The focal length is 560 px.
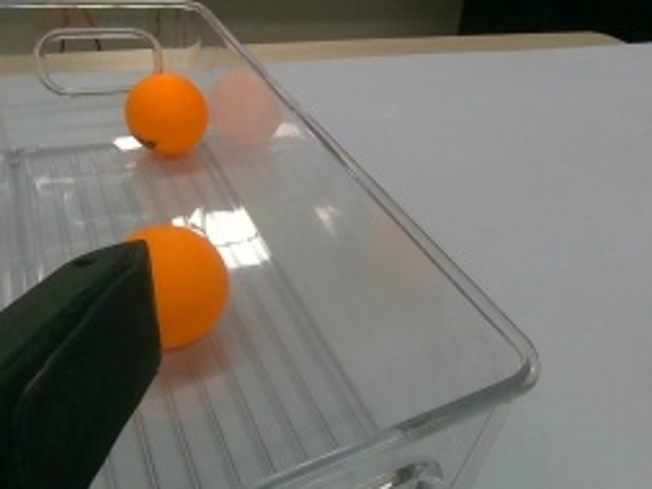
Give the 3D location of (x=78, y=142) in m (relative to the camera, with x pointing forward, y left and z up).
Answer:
(0.300, 0.130, 0.054)

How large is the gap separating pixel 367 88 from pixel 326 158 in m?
0.247

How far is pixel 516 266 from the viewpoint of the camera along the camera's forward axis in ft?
0.837

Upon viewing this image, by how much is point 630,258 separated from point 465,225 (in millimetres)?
83

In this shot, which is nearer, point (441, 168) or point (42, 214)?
point (42, 214)

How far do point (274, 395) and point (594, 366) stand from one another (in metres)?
0.122

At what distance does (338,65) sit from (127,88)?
0.632ft

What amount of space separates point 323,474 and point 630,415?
152 mm

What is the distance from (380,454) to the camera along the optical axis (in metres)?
0.094

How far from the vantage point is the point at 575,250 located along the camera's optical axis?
269 mm

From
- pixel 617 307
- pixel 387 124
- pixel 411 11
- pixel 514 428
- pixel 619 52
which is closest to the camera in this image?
pixel 514 428

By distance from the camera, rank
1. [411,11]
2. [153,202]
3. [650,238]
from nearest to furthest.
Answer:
[153,202]
[650,238]
[411,11]

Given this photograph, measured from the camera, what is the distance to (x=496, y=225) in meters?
0.280

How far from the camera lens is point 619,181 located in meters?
0.334

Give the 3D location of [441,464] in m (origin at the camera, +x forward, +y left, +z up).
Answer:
(0.111, -0.023, -0.044)

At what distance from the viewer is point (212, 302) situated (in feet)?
0.601

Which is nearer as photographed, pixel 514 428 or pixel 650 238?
pixel 514 428

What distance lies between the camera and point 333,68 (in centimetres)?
43.1

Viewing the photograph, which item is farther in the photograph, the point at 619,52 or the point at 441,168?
the point at 619,52

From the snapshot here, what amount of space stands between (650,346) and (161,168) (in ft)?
0.788

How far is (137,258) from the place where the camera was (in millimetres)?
84

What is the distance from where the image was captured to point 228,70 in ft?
0.826

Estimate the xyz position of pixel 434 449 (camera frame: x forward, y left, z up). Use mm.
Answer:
(102, -20, -38)
